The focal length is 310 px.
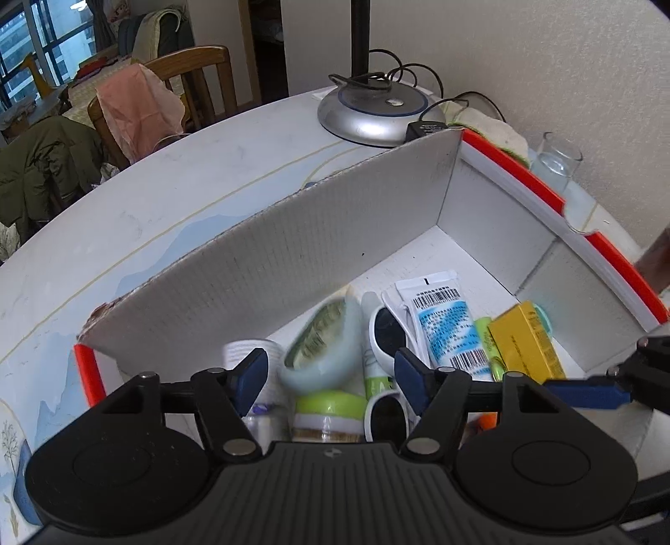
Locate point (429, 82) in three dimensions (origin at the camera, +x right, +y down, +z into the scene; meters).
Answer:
(0.192, -0.388, 0.509)

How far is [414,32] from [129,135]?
811mm

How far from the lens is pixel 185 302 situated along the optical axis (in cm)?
15.3

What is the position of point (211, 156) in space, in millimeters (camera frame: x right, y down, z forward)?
(-158, -162, 370)

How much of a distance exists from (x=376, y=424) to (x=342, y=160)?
29.5 cm

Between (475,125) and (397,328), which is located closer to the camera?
(397,328)

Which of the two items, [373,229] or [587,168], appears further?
[587,168]

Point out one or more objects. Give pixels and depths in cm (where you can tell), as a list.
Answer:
- pale green round container (323, 348)
- white-blue tube (448, 323): 21.2 cm
- yellow carton (524, 344): 18.4 cm

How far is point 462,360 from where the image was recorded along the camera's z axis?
189 mm

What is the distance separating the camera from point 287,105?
1.446ft

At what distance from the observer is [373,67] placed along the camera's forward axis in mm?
611

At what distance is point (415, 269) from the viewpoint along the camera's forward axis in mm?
264

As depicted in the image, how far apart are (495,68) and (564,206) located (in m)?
0.416

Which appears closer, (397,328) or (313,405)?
(313,405)

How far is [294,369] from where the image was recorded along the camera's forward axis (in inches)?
6.85

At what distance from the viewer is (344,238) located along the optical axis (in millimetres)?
210

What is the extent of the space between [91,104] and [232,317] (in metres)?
0.896

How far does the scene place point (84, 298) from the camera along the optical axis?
0.838ft
